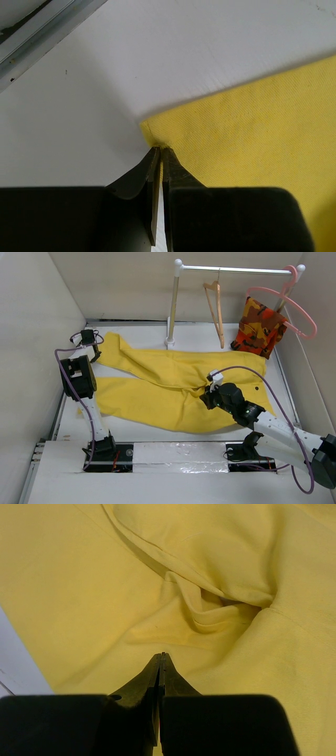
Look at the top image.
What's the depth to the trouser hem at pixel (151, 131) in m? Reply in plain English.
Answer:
The distance between the camera and the trouser hem at pixel (151, 131) comes out to 0.149 m.
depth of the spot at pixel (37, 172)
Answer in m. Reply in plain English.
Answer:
The depth at the spot at pixel (37, 172) is 0.148 m.
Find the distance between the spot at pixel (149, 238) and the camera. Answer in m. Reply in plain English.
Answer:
The distance between the camera and the spot at pixel (149, 238) comes out to 0.086 m.
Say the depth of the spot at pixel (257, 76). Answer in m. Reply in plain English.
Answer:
The spot at pixel (257, 76) appears at a camera distance of 0.151 m.
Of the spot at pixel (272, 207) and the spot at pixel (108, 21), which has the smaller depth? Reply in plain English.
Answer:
Between the spot at pixel (272, 207) and the spot at pixel (108, 21), the lens is nearest to the spot at pixel (272, 207).
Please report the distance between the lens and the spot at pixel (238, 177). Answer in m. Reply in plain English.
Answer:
In camera coordinates, the spot at pixel (238, 177) has a depth of 0.165 m.
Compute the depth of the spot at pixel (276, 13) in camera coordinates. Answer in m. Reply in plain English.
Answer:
The spot at pixel (276, 13) appears at a camera distance of 0.144 m.
